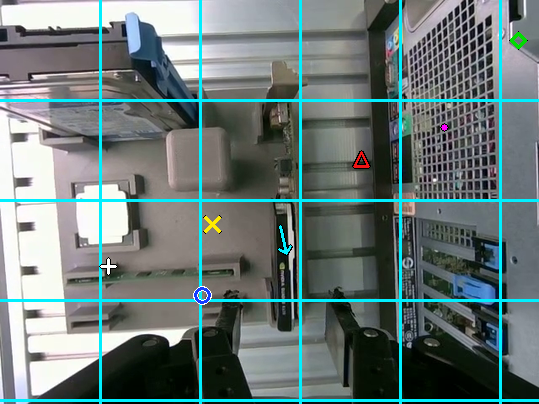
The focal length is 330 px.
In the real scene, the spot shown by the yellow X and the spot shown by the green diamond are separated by 23.8 cm, point to point.
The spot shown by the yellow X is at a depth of 29.6 cm.
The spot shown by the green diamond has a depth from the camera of 14.9 cm.
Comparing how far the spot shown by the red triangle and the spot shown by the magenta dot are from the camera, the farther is the spot shown by the red triangle.
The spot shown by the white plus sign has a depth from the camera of 28.4 cm.
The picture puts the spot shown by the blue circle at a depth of 29.6 cm.
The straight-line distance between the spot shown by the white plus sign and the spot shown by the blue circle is 8.6 cm.
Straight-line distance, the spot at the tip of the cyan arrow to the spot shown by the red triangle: 13.1 cm.
